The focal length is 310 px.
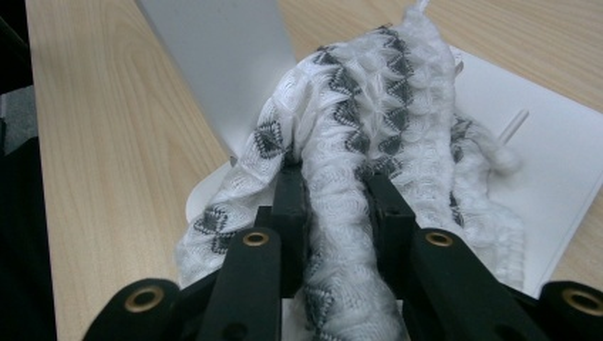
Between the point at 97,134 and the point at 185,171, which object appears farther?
the point at 97,134

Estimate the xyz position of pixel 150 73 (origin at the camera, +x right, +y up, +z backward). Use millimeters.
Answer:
(-104, 67, -213)

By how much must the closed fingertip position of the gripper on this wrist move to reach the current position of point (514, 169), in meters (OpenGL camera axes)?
(0.082, 0.007, -0.018)

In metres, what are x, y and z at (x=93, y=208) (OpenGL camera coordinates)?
(-0.103, -0.019, -0.152)

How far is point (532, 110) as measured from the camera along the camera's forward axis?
147 mm

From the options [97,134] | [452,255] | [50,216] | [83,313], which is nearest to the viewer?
[452,255]

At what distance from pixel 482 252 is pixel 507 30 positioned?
18.9 centimetres

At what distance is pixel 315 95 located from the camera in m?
0.094

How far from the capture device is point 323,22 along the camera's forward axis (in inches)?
9.20

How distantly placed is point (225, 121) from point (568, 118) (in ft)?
0.511

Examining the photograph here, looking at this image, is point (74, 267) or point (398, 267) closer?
point (398, 267)

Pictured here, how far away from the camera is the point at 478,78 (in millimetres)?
163

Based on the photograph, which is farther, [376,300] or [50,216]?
[50,216]

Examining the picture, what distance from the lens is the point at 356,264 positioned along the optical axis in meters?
0.073

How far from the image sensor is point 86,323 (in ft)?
0.398

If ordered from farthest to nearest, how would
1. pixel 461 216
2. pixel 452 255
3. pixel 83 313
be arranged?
pixel 83 313 > pixel 461 216 > pixel 452 255

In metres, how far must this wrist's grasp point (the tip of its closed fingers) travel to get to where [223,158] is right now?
0.072

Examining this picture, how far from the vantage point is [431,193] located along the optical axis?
0.320 ft

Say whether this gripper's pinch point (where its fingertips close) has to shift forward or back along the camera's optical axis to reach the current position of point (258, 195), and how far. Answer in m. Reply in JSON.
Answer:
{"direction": "back", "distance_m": 0.019}

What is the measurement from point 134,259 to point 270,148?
8.9cm

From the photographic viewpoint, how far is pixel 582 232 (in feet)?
0.418

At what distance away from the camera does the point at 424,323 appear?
2.49 inches

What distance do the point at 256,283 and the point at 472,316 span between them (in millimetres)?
36

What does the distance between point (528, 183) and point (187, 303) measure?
5.73 inches

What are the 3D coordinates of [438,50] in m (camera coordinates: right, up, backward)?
(0.053, 0.046, -0.118)

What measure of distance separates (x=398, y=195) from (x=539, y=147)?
0.344 feet

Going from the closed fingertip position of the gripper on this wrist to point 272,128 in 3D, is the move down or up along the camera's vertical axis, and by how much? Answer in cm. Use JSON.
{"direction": "up", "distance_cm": 1.9}
